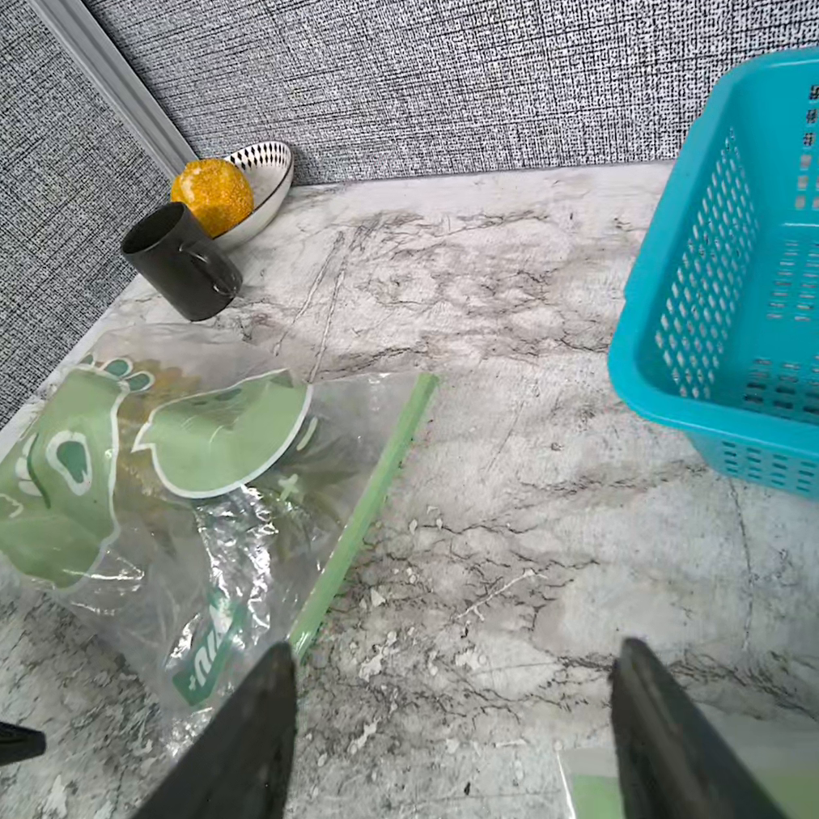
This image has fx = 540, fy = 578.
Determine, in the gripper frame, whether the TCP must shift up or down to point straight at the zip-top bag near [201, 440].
down
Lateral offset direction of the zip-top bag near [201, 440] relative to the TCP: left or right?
left
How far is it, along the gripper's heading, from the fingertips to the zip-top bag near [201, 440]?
8.5 inches
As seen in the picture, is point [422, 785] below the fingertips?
yes
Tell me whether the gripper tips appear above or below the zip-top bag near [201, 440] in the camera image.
below
